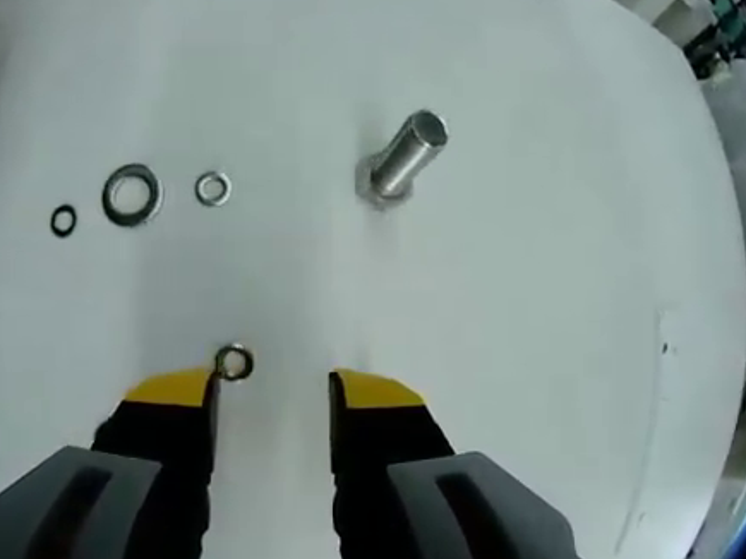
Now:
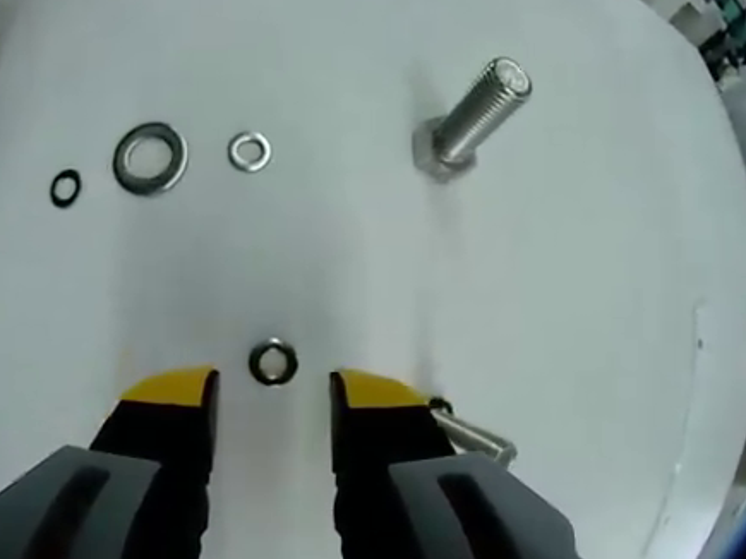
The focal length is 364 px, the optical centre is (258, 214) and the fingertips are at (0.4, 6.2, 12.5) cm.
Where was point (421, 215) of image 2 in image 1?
[362, 239]
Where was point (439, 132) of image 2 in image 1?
[376, 169]
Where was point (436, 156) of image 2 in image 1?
[374, 188]
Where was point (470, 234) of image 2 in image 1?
[407, 255]
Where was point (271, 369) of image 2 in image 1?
[231, 367]
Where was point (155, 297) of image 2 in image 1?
[141, 312]
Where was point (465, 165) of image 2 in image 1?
[401, 196]
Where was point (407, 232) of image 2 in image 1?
[348, 255]
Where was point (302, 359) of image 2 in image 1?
[257, 360]
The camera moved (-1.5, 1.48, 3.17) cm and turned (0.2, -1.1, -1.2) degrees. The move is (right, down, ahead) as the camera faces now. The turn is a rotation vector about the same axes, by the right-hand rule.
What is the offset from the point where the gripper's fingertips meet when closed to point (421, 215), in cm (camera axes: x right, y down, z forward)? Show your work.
Match in image 1: (362, 239)
Lens distortion: too large to triangulate
Depth by eye ≈ 15.1 cm
Right of the camera ≈ 7.2 cm
Down from the camera ≈ 0.0 cm
Offset = (right, down, depth) − fingertips = (7.2, 0.0, 15.1) − (0.4, 6.2, 12.5) = (6.8, -6.2, 2.6) cm
Between the fingers? no
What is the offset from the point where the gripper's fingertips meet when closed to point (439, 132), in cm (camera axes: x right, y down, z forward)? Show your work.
Match in image 1: (376, 169)
Lens distortion: too large to triangulate
Depth by eye ≈ 14.2 cm
Right of the camera ≈ 7.9 cm
Down from the camera ≈ -3.6 cm
Offset = (right, down, depth) − fingertips = (7.9, -3.6, 14.2) − (0.4, 6.2, 12.5) = (7.5, -9.8, 1.7) cm
Between the fingers? no
